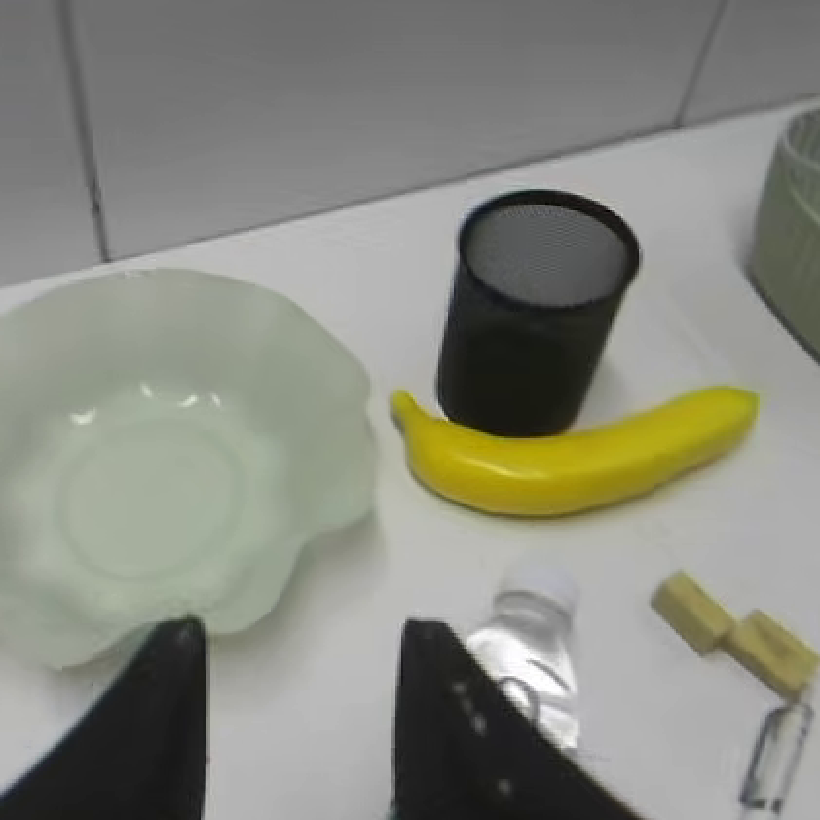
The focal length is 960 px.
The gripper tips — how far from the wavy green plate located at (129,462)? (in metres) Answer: ~0.368 m
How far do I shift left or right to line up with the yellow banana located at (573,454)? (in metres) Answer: right by 0.129 m
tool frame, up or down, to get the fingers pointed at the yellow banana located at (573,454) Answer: down
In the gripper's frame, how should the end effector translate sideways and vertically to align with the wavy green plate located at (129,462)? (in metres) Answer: left by 0.081 m, then down by 0.110 m
